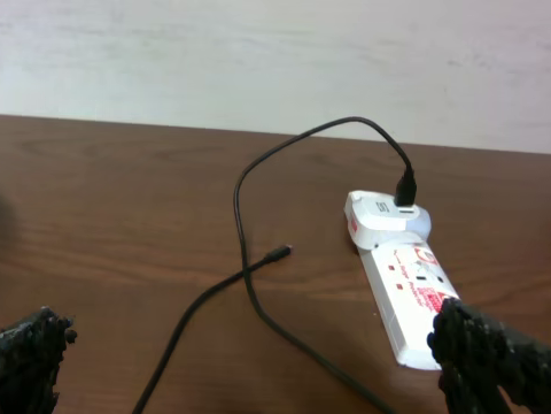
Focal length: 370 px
How far should the end effector advance along its axis to be level with the charger located at x=388, y=228, in inches? Just the number.
=> 9.5
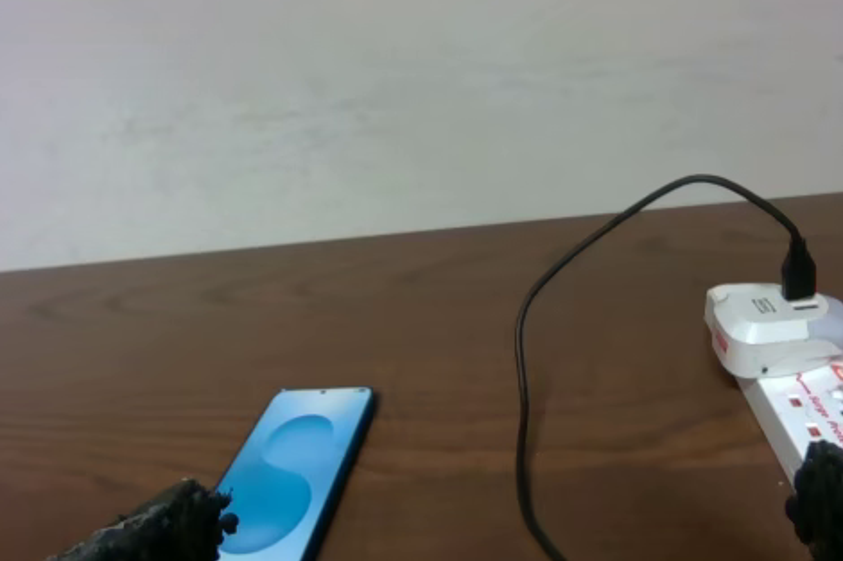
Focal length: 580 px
How far should the end effector advance along its axis to be level with the phone located at x=286, y=475, in inches? Just the number.
=> 7.4
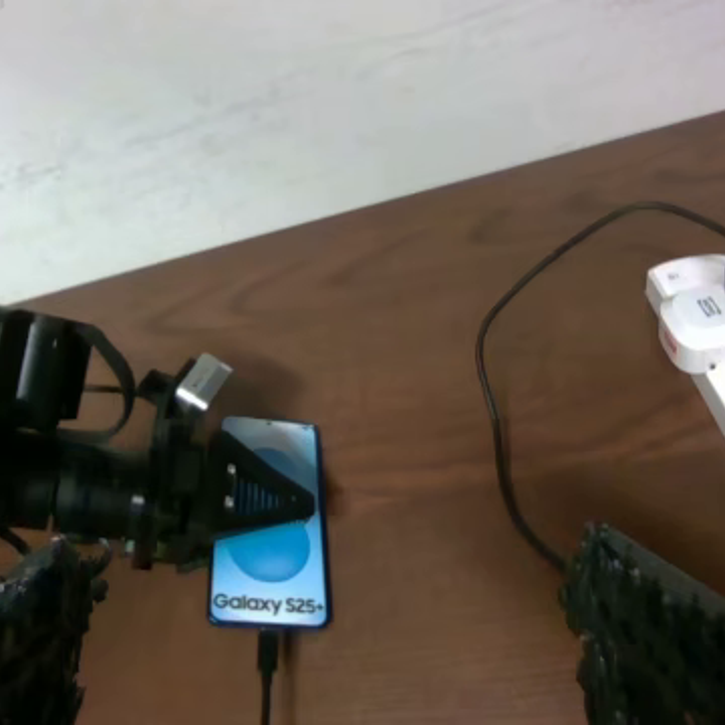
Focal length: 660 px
How far should the end effector advance along its axis to be level with the phone located at x=270, y=585, in inches? Just the number.
=> 9.5
